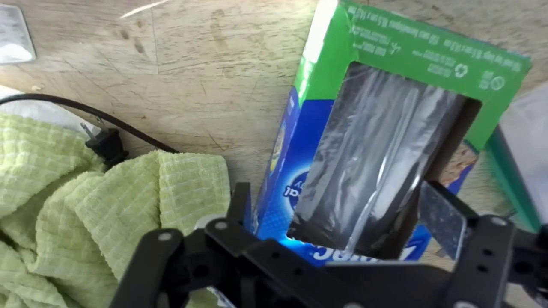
The spot at pixel (174, 76) is at a depth of 26.6 cm.
The Euclidean distance from the spot at pixel (53, 81) to the spot at pixel (451, 185) measures 32.4 cm.
Between the spot at pixel (498, 28) and the spot at pixel (451, 185), the one that comes first in depth is the spot at pixel (451, 185).
The depth of the spot at pixel (43, 134) exceeds that of the spot at pixel (156, 289) by 17.8 cm.
The photo places the spot at pixel (53, 81) at a depth of 26.8 cm.
distance from the spot at pixel (174, 76) to the spot at pixel (117, 116) is roughly 6.5 cm
